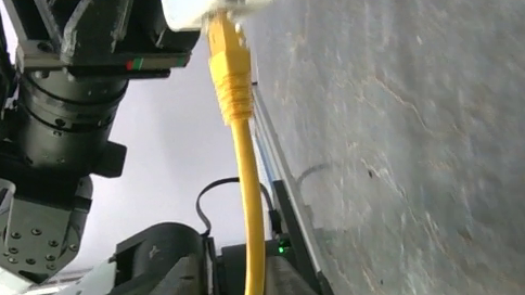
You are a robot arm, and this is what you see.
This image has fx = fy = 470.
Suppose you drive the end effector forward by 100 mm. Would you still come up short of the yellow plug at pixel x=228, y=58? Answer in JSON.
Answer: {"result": false}
